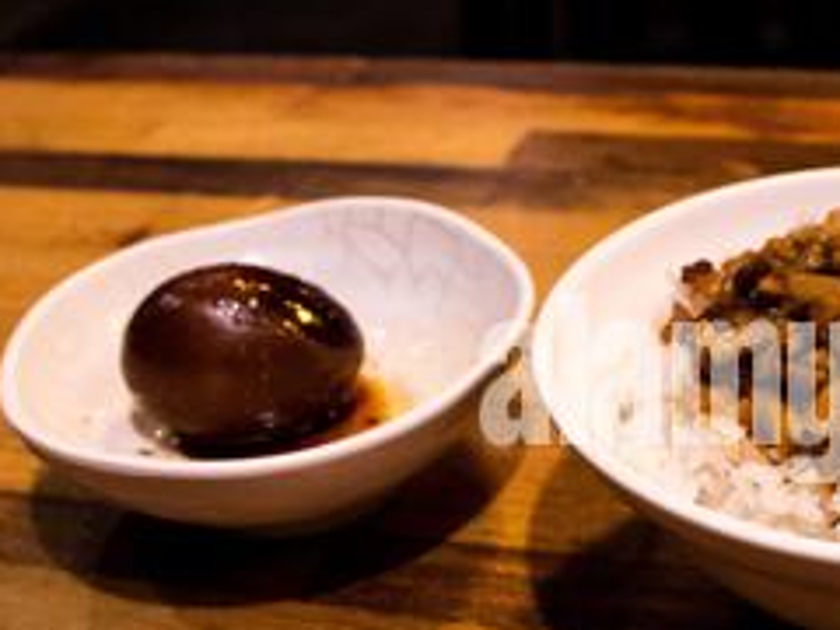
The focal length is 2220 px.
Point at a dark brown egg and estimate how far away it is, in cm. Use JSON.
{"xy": [243, 358], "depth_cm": 45.7}
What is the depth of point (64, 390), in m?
0.488
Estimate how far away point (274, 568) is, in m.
0.469
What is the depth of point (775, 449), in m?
0.426
